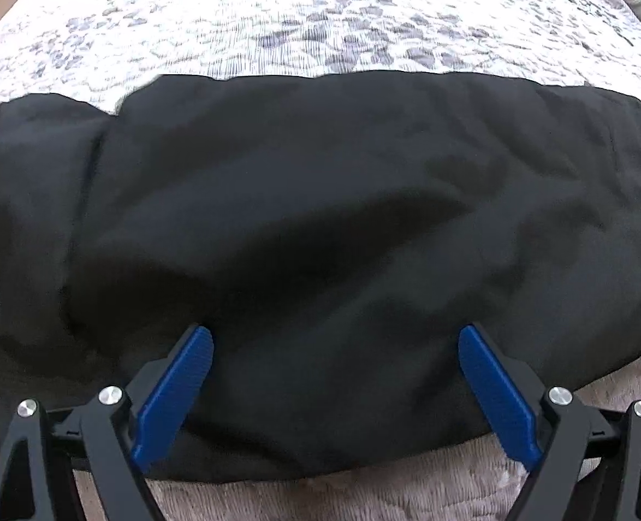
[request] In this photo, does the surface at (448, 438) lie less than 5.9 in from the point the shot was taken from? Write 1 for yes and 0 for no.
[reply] 1
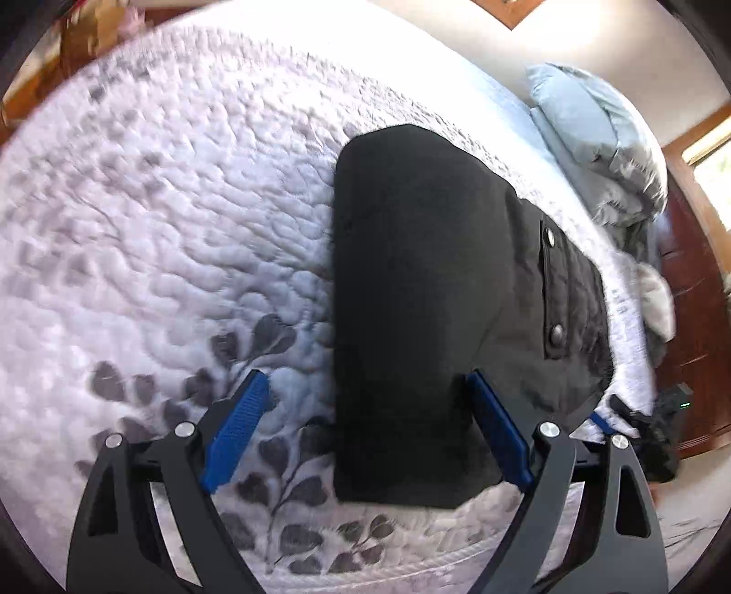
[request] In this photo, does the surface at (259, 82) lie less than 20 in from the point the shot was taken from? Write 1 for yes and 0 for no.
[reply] 1
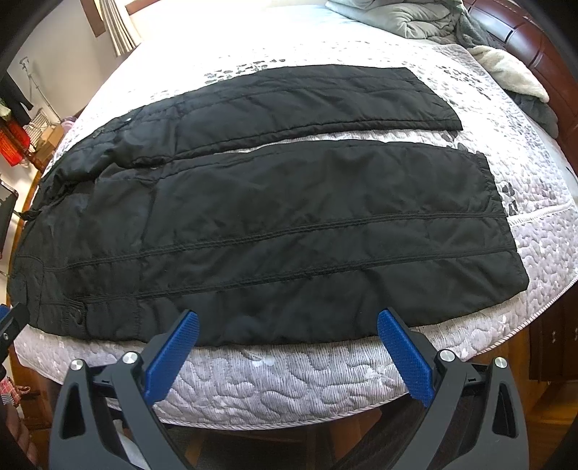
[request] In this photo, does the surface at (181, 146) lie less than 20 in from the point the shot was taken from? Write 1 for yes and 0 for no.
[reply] 1
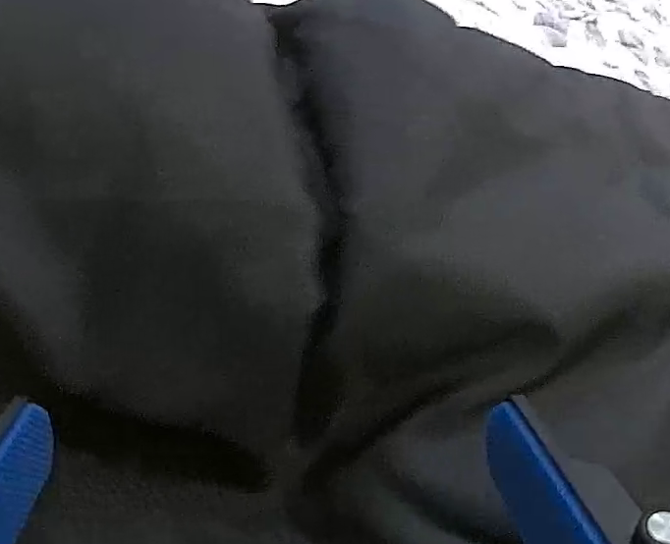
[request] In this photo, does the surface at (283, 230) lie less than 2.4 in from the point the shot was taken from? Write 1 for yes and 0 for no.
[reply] 0
